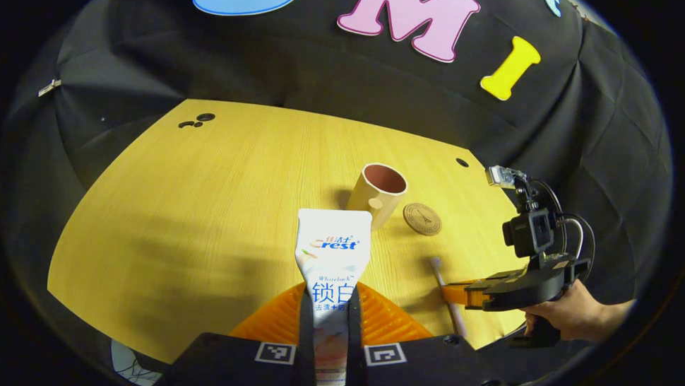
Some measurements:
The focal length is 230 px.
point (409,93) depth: 61 cm
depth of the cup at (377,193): 33 cm
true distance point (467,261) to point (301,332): 42 cm
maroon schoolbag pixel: Not in frame
